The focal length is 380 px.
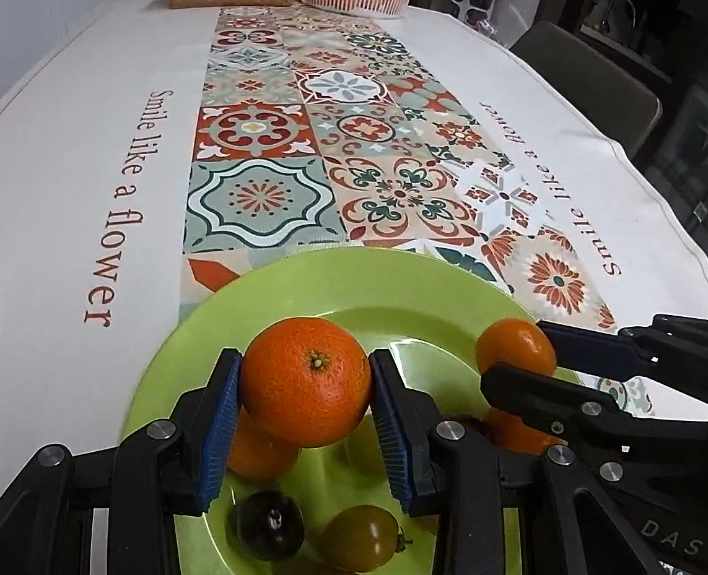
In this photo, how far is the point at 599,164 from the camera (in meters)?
0.404

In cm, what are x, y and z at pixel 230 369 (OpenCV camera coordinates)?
(-3.5, 2.4, 10.3)

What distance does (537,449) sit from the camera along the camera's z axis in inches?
5.24

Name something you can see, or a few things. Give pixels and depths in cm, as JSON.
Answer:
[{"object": "dark plum", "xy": [270, 518], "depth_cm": 11.1}, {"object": "green-brown plum", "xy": [363, 536], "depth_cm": 11.3}, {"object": "green plate", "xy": [285, 291], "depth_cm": 18.0}]

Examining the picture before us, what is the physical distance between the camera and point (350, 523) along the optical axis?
0.384 feet

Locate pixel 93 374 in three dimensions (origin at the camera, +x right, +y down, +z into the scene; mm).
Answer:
(-124, 45, 150)

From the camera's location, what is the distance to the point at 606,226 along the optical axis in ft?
1.033

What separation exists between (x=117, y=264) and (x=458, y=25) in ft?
3.015

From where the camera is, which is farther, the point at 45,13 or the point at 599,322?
the point at 45,13

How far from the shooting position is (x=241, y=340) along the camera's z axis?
0.162m

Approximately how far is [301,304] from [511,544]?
0.155 m

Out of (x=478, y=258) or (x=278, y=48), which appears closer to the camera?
(x=478, y=258)

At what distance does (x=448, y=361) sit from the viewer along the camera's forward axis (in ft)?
0.614

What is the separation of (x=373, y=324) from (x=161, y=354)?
0.101m

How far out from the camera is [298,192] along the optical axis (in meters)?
0.252

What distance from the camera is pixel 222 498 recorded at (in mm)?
126

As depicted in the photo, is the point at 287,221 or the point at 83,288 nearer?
the point at 83,288

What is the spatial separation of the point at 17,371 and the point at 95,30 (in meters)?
0.658
